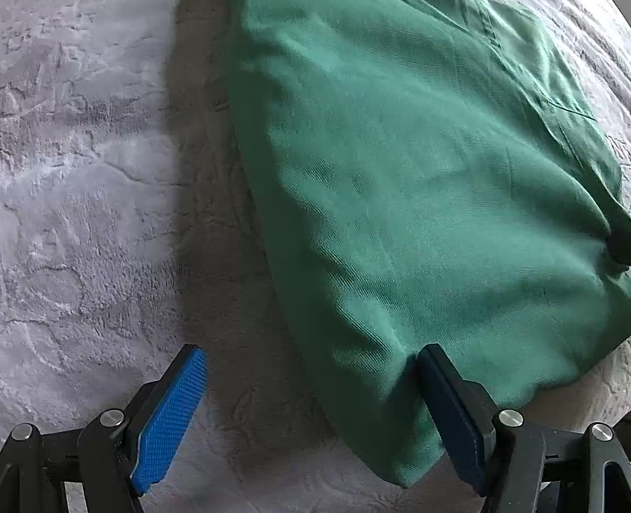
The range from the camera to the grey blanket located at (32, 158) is 154 millimeters.
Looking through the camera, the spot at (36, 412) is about 131 millimeters away.
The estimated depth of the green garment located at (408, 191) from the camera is 144 millimeters.
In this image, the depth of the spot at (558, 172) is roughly 170 millimeters.
